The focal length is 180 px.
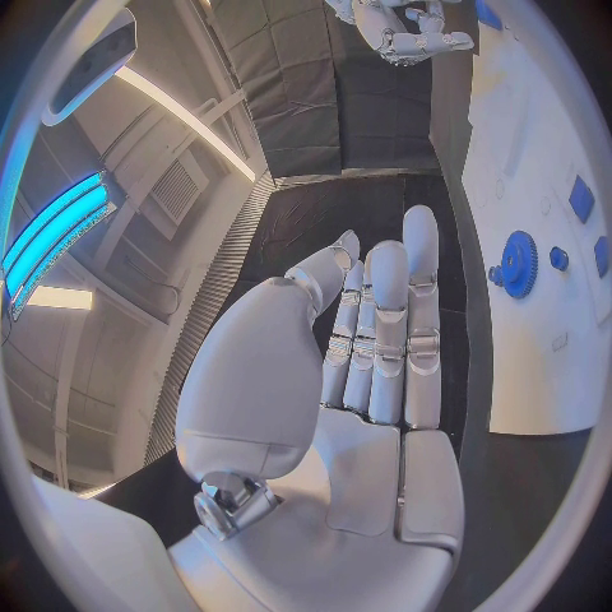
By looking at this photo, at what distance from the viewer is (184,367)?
107.0 cm

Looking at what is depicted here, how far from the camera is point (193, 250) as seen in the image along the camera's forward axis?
5.179ft

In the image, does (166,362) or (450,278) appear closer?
(450,278)

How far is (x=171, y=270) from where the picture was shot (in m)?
1.502

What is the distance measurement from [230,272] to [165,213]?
3.631ft

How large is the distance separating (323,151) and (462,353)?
129.3 cm

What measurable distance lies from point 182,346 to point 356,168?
1.750 m

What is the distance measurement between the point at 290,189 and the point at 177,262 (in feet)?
4.323

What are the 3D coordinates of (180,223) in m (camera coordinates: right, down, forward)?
(-1.426, -0.747, 1.535)

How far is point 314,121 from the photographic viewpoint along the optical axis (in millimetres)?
924

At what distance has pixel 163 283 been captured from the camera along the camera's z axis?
1.466m

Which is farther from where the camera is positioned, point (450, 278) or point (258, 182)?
point (258, 182)

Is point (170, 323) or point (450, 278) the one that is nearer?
point (450, 278)

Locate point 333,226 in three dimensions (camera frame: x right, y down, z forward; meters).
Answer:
(0.147, -0.394, 1.000)

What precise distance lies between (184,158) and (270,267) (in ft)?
5.546

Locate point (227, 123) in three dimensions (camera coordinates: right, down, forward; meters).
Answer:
(-1.252, -2.276, 1.927)

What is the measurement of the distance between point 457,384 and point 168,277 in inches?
91.71

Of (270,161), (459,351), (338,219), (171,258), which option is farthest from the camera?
(171,258)

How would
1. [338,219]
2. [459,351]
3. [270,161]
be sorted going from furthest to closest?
[270,161]
[338,219]
[459,351]

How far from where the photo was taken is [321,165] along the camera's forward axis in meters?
1.157

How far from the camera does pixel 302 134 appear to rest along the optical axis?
101.3 cm

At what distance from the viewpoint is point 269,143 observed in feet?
3.681

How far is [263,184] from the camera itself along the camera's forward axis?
5.215ft
